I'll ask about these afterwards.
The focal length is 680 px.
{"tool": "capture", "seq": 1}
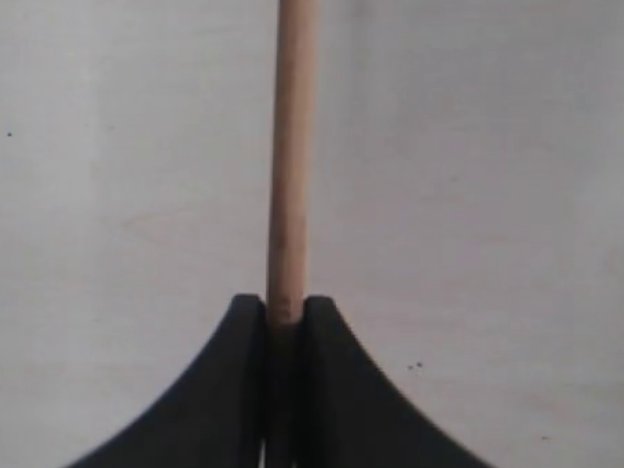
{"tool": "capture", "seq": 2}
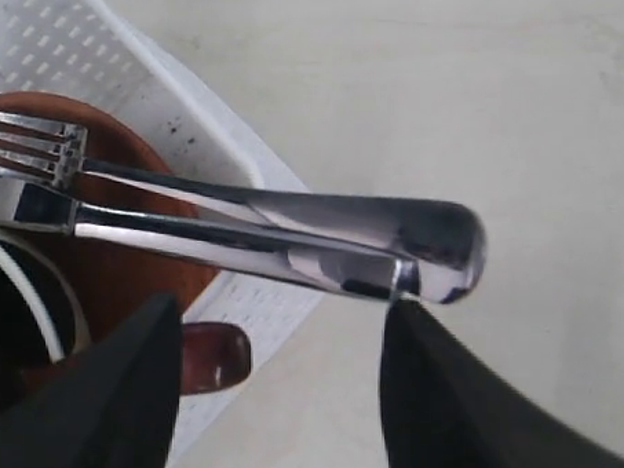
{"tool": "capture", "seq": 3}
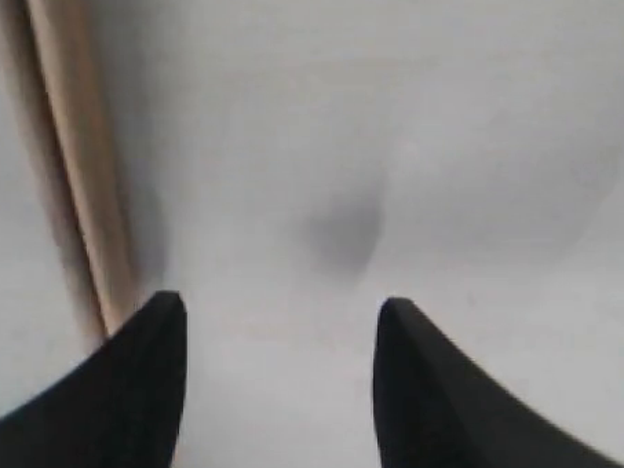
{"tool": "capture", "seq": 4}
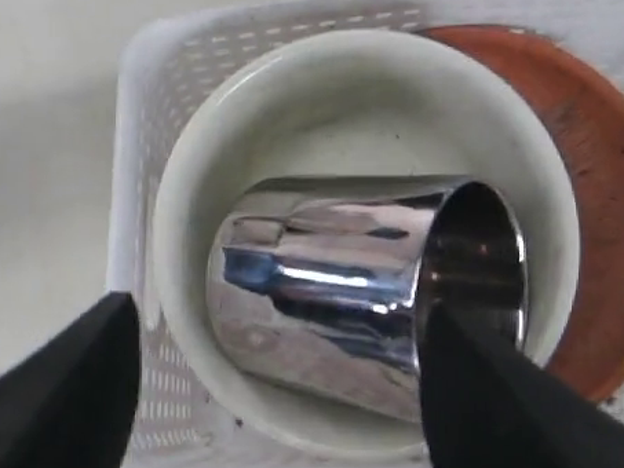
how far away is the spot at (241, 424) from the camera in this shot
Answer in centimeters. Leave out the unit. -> 26.7
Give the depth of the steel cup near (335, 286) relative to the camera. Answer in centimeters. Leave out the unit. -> 18.7
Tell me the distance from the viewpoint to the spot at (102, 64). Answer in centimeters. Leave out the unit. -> 32.6
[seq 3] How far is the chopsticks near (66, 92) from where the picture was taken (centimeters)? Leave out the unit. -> 10.2
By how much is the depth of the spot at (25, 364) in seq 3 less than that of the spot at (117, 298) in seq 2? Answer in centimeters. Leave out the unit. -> 7.5
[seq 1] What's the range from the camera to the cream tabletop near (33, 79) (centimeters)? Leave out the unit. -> 16.7
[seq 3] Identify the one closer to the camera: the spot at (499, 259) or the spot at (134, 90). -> spot at (134, 90)
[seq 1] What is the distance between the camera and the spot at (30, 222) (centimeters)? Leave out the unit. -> 18.2
